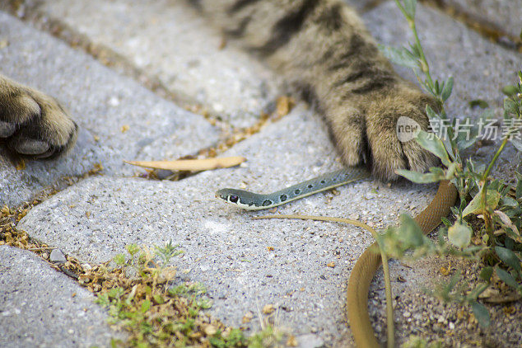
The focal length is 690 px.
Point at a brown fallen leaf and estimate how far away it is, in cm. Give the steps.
Location: (191, 163)
Edge pixels: (123, 162), (244, 160)
Size in pixels = √((244 − 123)² + (162 − 160)²) = 121 px
Real size ≈ 4.4 cm
Distance from the camera = focal length × real size ÷ size in pixels = 690 × 4.4 ÷ 121 = 25.1 cm
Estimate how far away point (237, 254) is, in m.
0.217
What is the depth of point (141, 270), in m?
0.204
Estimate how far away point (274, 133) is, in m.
0.266
